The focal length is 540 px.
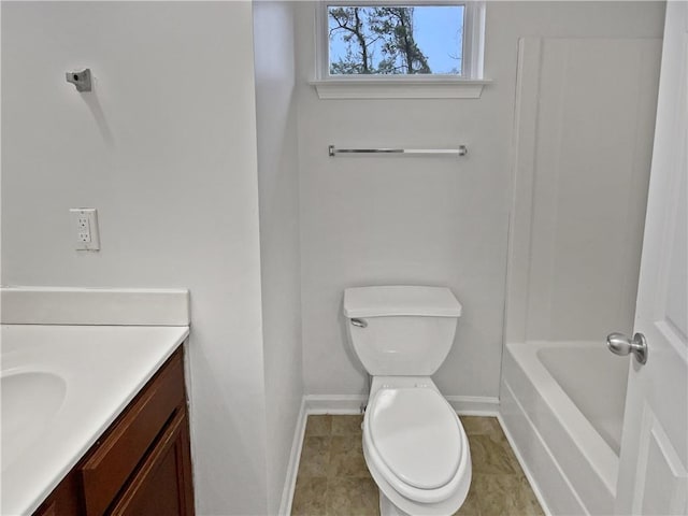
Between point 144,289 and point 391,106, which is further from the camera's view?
point 391,106

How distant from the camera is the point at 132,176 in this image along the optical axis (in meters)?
1.41

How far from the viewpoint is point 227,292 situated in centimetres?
146

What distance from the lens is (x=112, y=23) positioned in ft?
4.37

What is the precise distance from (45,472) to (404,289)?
5.46ft

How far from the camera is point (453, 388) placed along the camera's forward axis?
2.57m

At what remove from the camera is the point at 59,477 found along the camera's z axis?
0.85 meters

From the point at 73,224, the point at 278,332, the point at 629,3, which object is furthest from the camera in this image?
the point at 629,3

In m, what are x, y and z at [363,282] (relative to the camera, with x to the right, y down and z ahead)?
(0.09, 0.11, 2.43)

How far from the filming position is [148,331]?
1.42m

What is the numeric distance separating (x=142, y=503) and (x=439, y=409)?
40.1 inches

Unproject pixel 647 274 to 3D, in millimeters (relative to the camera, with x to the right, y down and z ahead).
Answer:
(641, 35, 1143)

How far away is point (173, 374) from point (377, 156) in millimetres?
1295

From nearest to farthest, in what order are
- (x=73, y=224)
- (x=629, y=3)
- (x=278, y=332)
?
(x=73, y=224) → (x=278, y=332) → (x=629, y=3)

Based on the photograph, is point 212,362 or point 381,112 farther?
point 381,112

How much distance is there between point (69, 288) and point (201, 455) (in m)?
0.60

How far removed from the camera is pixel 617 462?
165 centimetres

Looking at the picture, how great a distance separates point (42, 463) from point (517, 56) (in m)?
2.13

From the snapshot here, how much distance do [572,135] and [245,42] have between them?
153 centimetres

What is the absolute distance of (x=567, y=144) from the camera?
7.48ft

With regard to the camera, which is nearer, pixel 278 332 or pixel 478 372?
pixel 278 332

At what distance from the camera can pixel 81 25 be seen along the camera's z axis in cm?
133

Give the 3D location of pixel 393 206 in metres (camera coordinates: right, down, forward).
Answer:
(0.22, -0.22, 2.35)
